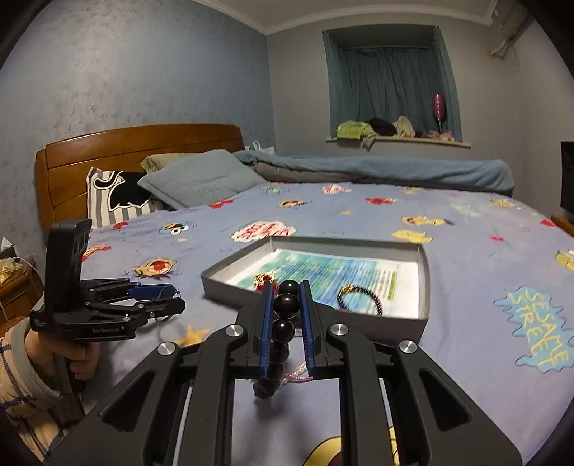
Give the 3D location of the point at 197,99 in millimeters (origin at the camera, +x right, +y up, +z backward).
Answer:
(-716, 1125, -1479)

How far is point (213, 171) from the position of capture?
1.173 meters

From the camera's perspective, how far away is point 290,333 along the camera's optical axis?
109 mm

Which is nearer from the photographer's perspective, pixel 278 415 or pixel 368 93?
pixel 278 415

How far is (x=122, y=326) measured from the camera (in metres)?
0.135

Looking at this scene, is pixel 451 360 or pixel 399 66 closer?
pixel 451 360

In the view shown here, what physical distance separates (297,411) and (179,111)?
1831 millimetres

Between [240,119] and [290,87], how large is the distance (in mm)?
825

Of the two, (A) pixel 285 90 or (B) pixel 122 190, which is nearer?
(B) pixel 122 190

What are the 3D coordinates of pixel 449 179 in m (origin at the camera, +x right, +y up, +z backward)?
(0.855, 0.288, -0.878)

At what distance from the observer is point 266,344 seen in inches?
2.85

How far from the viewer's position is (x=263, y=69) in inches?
83.72

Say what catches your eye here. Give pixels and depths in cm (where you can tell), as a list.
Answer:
- printed sheet (341, 276): 32.0 cm
- black bead bracelet (285, 305)
- tray (378, 324): 17.6 cm
- wooden headboard (136, 151): 107.7 cm

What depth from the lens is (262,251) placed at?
0.429 meters

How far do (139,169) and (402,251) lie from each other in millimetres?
1396

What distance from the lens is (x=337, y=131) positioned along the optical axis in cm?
215.3

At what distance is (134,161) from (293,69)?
2.095m

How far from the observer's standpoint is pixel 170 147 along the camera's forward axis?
1289 millimetres
